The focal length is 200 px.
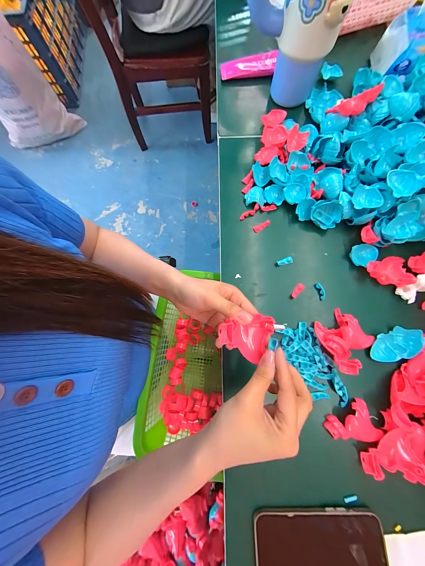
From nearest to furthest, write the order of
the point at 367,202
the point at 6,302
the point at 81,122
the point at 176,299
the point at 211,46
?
the point at 6,302, the point at 176,299, the point at 367,202, the point at 211,46, the point at 81,122

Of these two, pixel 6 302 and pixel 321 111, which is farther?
pixel 321 111

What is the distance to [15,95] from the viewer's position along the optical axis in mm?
1047

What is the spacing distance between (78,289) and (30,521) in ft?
0.553

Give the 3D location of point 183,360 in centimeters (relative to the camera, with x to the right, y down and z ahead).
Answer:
(-6.3, 16.8, 43.5)

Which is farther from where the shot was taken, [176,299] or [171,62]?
[171,62]

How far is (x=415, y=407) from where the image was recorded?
0.949 feet

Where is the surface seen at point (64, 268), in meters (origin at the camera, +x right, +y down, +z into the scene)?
(-0.124, -0.012, 0.168)

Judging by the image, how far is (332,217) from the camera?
0.341 meters

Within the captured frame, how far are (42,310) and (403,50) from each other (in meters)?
0.716

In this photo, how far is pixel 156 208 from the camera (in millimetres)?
1225

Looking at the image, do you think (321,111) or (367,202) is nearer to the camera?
(367,202)

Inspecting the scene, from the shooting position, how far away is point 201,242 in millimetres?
1151

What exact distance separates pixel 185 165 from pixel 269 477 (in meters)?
1.509

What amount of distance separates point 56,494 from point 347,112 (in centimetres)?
61.5

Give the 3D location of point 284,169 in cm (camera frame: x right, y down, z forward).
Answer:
(13.4, -21.3, 37.6)

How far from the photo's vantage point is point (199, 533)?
19.42 inches

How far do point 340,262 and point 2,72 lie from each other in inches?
65.21

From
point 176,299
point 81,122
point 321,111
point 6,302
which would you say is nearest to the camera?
point 6,302

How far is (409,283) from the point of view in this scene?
0.314 metres

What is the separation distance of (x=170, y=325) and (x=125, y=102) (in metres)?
1.324

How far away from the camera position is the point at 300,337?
0.314 metres

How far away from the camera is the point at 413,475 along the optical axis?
0.256 meters
